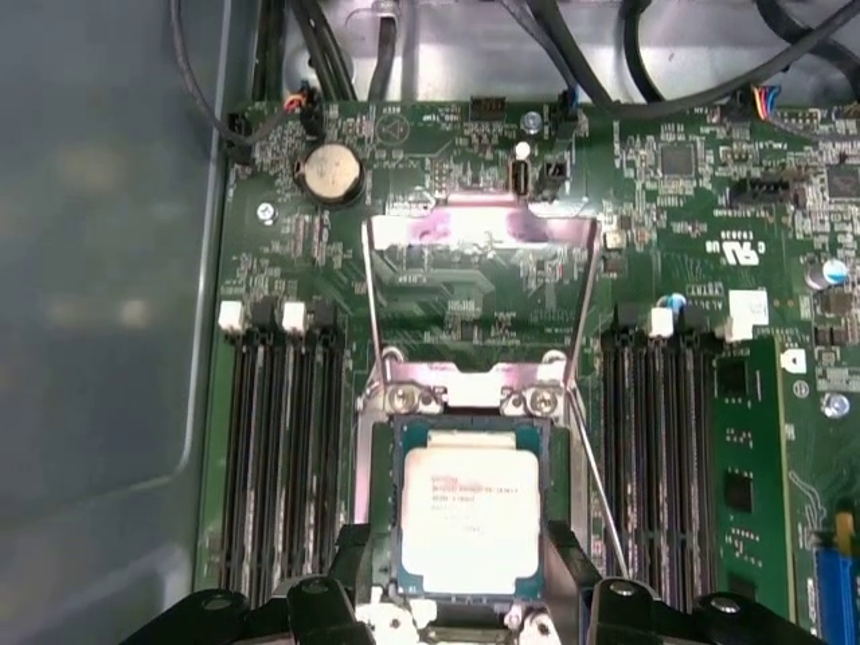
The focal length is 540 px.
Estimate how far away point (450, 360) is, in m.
0.182
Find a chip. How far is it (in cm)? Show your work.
Location: (676, 157)
Endpoints: (660, 160), (694, 160)
Size in pixels = 694 - 660 = 34 px
Real size ≈ 1.2 cm
Depth = focal length * real size / size in pixels = 540 * 1.2 / 34 = 19.1 cm
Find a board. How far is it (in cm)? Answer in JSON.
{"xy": [661, 182], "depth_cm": 18.9}
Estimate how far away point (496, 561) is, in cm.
16.5
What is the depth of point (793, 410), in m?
0.176
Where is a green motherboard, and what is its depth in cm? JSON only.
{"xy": [720, 208], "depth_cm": 18.6}
